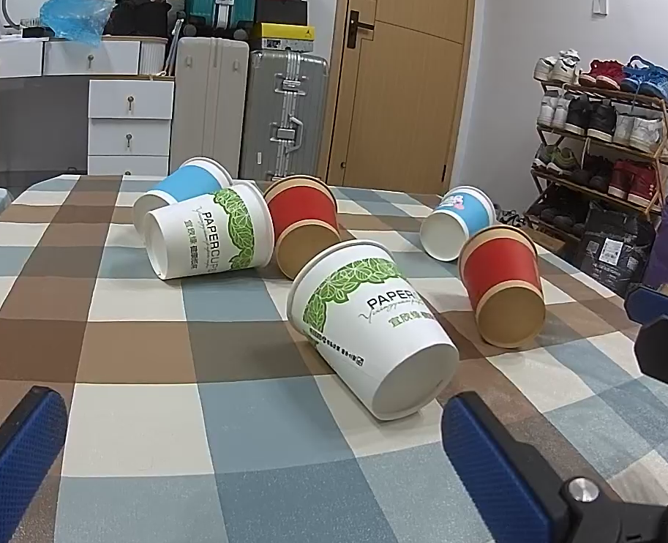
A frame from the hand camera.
Does the spot at (573, 53) sit beyond the 100 cm mark from the camera? Answer yes or no. Answer: Yes.
Does the spot at (216, 285) sit beyond the 20 cm mark from the camera? Answer yes or no. Answer: Yes.
Does the spot at (6, 435) sit beyond the 12 cm mark from the camera? Answer yes or no. Answer: No.
Does the spot at (565, 40) sit beyond the 100 cm mark from the camera? Answer yes or no. Answer: Yes.
Does the spot at (208, 305) sit beyond the 20 cm mark from the camera? Answer yes or no. Answer: Yes.
Does the spot at (314, 131) sit beyond the 100 cm mark from the camera? Answer yes or no. Answer: Yes.
What's the z-distance of the spot at (68, 461) from the camera? Reply in plain English. Answer: The depth is 17.1 cm.
Q: distance between the spot at (208, 305) and the spot at (565, 40)? Reply in plain English. Answer: ~281.7 cm
